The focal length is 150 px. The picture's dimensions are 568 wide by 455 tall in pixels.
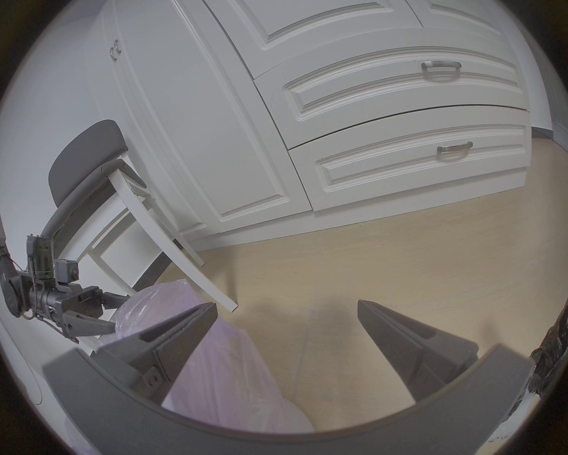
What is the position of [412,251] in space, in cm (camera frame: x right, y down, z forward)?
(28.8, 5.3, 27.8)

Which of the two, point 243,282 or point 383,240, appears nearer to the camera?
point 383,240

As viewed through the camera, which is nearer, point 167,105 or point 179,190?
point 167,105

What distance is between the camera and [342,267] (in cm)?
34.4

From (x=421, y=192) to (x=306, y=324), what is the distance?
1.397 ft

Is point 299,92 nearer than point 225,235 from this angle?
Yes

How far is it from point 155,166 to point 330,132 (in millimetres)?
644

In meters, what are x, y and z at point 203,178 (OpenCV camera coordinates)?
(-0.268, -0.165, 0.463)

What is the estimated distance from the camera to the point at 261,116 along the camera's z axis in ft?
1.008

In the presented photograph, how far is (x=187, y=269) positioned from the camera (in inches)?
11.51

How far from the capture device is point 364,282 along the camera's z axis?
28.8 centimetres

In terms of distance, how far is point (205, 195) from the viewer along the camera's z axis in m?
0.508

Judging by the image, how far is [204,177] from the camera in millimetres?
459

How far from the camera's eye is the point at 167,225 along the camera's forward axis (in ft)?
1.743

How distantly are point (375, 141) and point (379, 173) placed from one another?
0.076m

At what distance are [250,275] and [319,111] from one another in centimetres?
47.7

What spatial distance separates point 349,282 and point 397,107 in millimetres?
385

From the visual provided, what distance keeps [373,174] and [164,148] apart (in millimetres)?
664

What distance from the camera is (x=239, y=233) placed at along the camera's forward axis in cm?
60.3

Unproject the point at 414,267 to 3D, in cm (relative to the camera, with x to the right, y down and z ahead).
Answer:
(27.0, 8.1, 25.2)

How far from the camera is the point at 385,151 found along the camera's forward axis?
284mm

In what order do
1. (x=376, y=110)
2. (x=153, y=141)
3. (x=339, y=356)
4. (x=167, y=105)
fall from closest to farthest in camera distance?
(x=339, y=356) → (x=376, y=110) → (x=167, y=105) → (x=153, y=141)

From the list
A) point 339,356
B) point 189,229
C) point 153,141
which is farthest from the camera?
point 189,229
